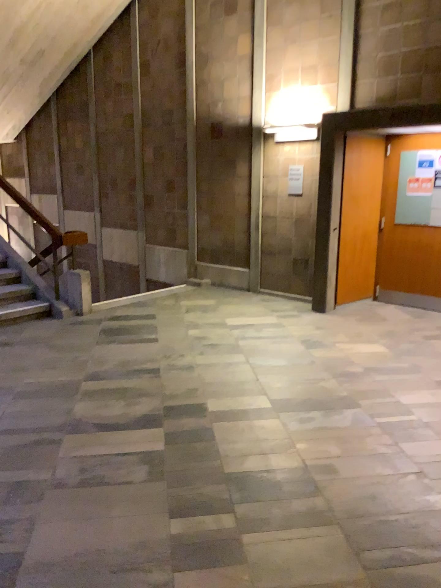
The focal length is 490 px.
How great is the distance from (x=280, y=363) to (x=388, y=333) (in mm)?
1444

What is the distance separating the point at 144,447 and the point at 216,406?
2.25 ft

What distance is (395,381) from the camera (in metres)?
3.79

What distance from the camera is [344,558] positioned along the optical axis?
2004 millimetres

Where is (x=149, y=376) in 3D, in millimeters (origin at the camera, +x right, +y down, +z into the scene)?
(-560, 711, 3889)

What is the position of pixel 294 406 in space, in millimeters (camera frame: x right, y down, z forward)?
(513, 820, 3361)

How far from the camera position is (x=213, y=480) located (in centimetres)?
253

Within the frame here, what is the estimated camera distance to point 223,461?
2.69 m

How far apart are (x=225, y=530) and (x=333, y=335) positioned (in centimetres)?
297

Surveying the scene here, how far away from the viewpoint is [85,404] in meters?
3.39

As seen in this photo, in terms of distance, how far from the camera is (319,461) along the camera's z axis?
2688 millimetres

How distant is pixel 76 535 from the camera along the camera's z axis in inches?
83.7

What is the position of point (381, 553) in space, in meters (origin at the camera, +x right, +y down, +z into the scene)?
(0.67, 1.11, 2.03)

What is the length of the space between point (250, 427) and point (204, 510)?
2.77 ft

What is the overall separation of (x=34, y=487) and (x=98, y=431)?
0.60 metres

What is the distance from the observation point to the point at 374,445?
2.85 m

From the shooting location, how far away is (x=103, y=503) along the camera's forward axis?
2.34 m
